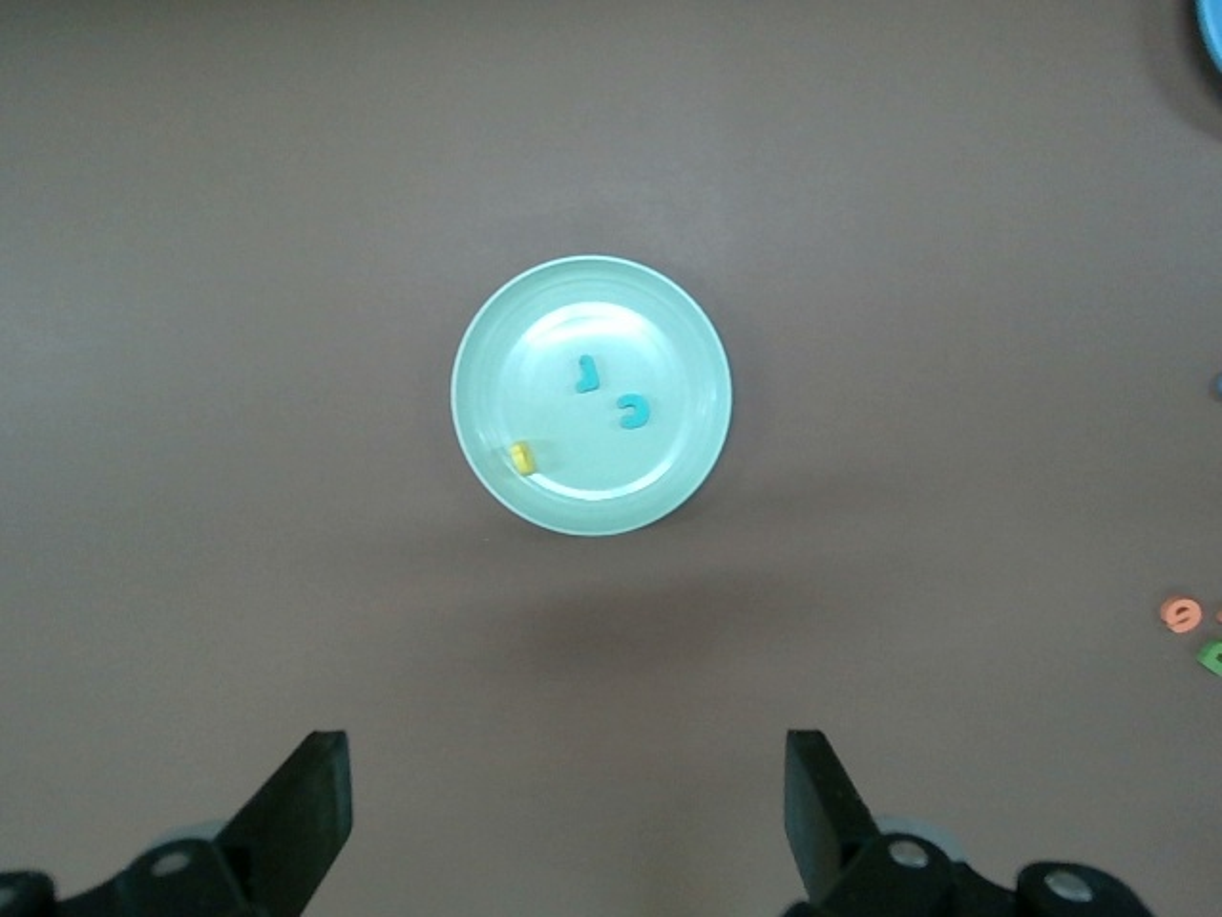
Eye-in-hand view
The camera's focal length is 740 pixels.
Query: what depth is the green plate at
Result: Approx. 53.1 cm
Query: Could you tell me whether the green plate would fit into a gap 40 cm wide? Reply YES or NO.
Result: YES
